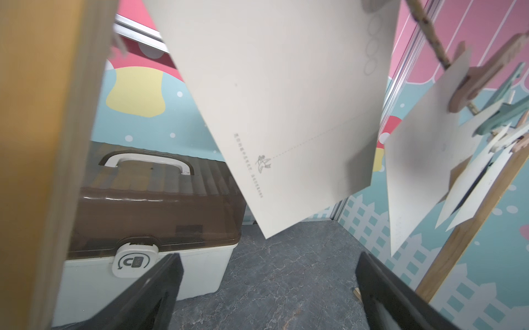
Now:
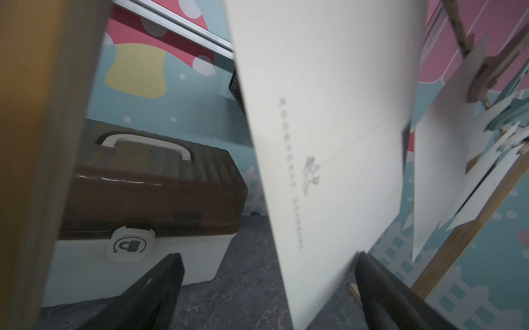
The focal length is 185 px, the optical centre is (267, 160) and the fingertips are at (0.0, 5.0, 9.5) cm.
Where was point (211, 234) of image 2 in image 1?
[213, 246]
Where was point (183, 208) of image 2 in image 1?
[184, 222]
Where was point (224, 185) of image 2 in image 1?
[223, 197]
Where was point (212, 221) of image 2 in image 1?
[213, 232]
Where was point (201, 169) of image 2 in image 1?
[200, 183]
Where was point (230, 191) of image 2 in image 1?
[229, 202]
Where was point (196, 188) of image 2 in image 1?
[196, 202]
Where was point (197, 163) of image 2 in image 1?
[197, 177]
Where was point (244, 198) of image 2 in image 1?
[243, 208]
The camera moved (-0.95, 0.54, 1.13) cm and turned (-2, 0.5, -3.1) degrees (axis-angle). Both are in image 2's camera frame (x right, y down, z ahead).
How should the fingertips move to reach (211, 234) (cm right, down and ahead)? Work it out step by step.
In image 1: (213, 246)
Lens distortion: small
Without the rotation = (213, 246) rotated by (2, -0.5, 3.1) degrees = (208, 235)
Parallax in x = 208 - 211 = -3 px, too small to triangulate
Depth by eye ≈ 30.4 cm
Right of the camera ≈ -9.1 cm
Down from the camera ≈ 11.6 cm
Offset = (right, down, depth) - fingertips = (-9.1, 11.6, 30.4) - (0.0, 5.0, 9.5) = (-9.1, 6.6, 20.9) cm
Would closing now pinch that exact spot? no
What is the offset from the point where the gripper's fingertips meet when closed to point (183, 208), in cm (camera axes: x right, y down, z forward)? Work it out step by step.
In image 1: (184, 222)
Lens distortion: small
Without the rotation = (184, 222) rotated by (2, -0.5, 3.1) degrees = (180, 211)
Parallax in x = 180 - 183 = -3 px, too small to triangulate
Depth by eye ≈ 26.6 cm
Right of the camera ≈ -12.1 cm
Down from the camera ≈ 6.5 cm
Offset = (right, down, depth) - fingertips = (-12.1, 6.5, 26.6) - (0.0, 5.0, 9.5) = (-12.1, 1.5, 17.1) cm
Would closing now pinch that exact spot? no
